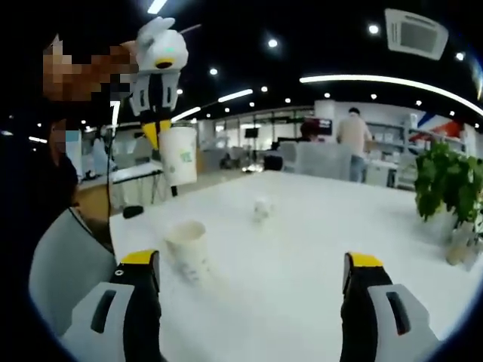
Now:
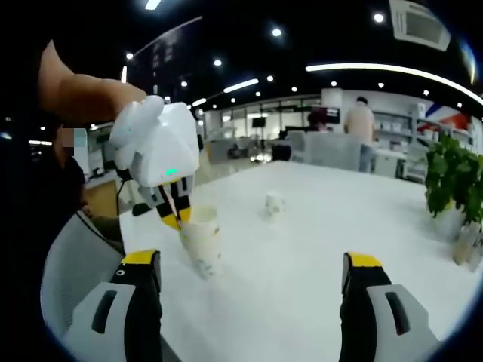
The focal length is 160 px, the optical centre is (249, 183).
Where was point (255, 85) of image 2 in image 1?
[249, 95]
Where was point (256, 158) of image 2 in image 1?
[247, 169]
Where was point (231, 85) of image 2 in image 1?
[225, 95]
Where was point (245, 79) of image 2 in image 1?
[240, 89]
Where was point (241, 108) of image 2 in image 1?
[234, 119]
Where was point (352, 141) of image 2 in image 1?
[344, 151]
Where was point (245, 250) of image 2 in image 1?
[234, 255]
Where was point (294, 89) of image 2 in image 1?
[288, 100]
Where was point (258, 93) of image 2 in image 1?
[252, 104]
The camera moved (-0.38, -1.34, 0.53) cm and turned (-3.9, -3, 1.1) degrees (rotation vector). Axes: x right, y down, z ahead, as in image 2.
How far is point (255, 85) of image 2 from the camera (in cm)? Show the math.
Same point in image 1: (249, 95)
Lens distortion: too large to triangulate
Depth by eye ≈ 515.5 cm
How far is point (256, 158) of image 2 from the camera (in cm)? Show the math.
Same point in image 1: (247, 169)
Lens distortion: small
Corrected for the turn = (247, 169) rotated by (3.9, 3, -1.1) degrees = (255, 158)
Shift in x = 255 − 256 = -1 px, too small to triangulate
Depth by eye ≈ 545.5 cm
